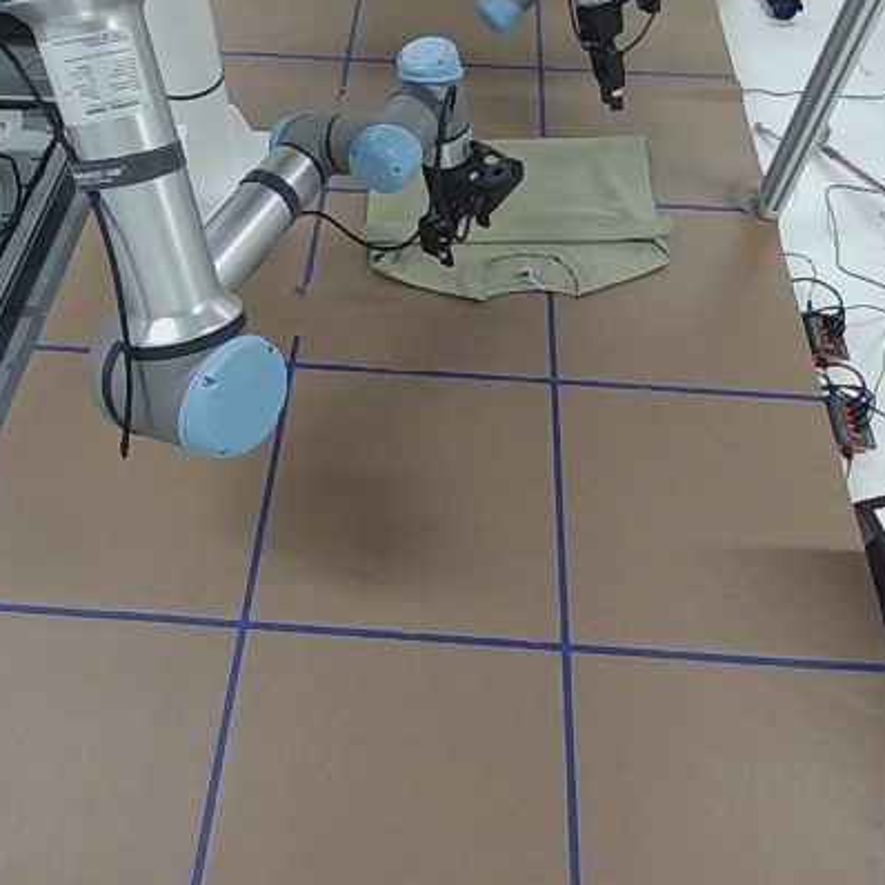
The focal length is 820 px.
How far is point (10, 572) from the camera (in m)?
1.058
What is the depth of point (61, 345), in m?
1.268
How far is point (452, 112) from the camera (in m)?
0.991
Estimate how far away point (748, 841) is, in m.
0.882
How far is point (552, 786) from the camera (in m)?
0.914
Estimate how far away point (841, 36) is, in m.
1.164
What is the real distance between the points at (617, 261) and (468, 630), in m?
0.690
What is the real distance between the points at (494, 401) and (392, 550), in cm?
28.1
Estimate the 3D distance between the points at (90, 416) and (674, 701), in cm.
87.2
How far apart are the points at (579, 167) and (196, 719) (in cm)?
111.2
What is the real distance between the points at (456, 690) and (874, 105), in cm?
160.8
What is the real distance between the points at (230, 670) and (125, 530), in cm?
24.5
